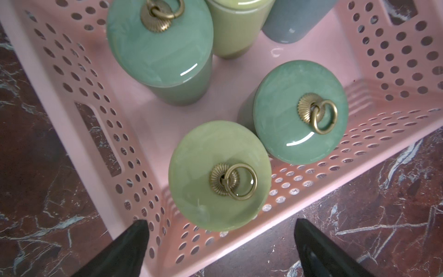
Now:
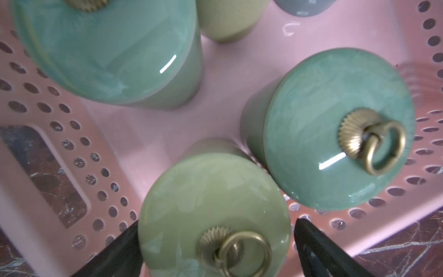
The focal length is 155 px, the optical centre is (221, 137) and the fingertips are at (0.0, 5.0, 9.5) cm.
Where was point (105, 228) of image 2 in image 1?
[133, 187]
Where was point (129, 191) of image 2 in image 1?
[147, 168]
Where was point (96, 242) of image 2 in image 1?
[128, 193]
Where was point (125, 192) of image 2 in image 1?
[144, 167]
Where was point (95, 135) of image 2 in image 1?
[124, 122]
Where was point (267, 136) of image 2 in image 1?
[255, 112]
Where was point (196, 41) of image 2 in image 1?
[210, 54]
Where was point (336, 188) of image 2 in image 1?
[299, 143]
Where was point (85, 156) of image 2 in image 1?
[119, 134]
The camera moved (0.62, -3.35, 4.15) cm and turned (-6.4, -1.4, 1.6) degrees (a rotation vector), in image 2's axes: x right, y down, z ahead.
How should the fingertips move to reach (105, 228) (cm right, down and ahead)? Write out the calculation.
Match in image 1: (133, 187)
Lens distortion: small
Without the rotation = (133, 187) rotated by (6.4, 1.4, -1.6) degrees = (142, 170)
Shift in y = 170 - 228 = -58 px
Pixels from centre = 170 - 137 = 33 px
Depth = (focal length × move down - pixels from centre × move ahead) / shift = (155 × (-3.35) - 33 × 4.15) / (-58) = (-519.25 - 136.95) / (-58) = -656.2 / (-58) = 11.3 cm
Right of the camera ≈ -8.5 cm
Down from the camera ≈ 6.2 cm
Offset = (right, down, depth) - fingertips = (-8.5, 6.2, 11.3) - (0.0, 5.0, 9.5) = (-8.5, 1.2, 1.8) cm
Is that point where the fingertips would close? no
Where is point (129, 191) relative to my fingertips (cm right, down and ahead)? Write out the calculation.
Match in image 1: (147, 168)
Lens distortion: small
Without the rotation = (147, 168) rotated by (6.4, 1.4, -1.6) degrees = (153, 152)
Shift in y = 152 - 191 = -39 px
Pixels from centre = 152 - 137 = 15 px
Depth = (focal length × move down - pixels from centre × move ahead) / shift = (155 × (-3.35) - 15 × 4.15) / (-39) = (-519.25 - 62.25) / (-39) = -581.5 / (-39) = 14.9 cm
Right of the camera ≈ -8.8 cm
Down from the camera ≈ 4.8 cm
Offset = (right, down, depth) - fingertips = (-8.8, 4.8, 14.9) - (0.0, 5.0, 9.5) = (-8.8, -0.2, 5.4) cm
Is that point where the fingertips would close? no
